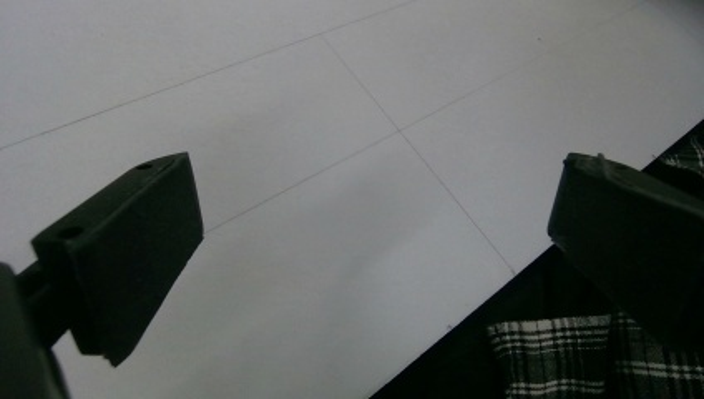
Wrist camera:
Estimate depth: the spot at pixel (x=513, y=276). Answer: 19.7 centimeters
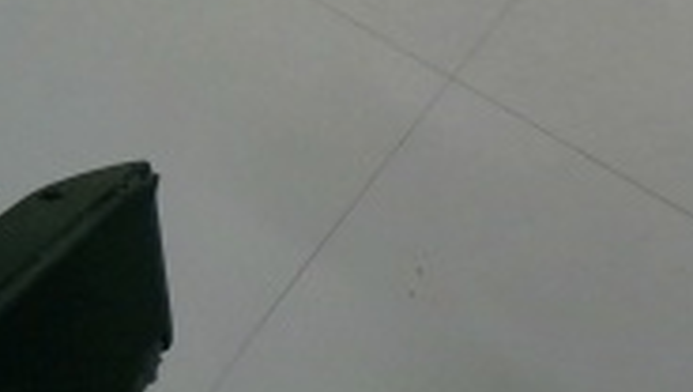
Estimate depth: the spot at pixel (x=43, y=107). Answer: 23.6 centimeters
